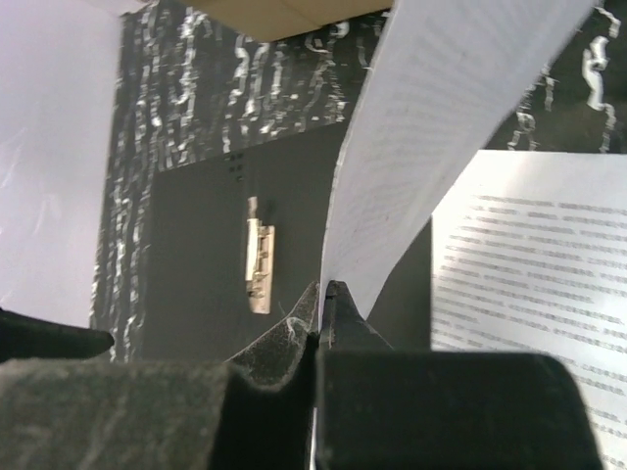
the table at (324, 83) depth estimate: 46.4 centimeters
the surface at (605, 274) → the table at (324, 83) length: 33.0 centimeters
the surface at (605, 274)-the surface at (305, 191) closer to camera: the surface at (605, 274)
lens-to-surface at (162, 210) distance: 67.2 centimeters
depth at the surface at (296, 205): 47.0 centimeters
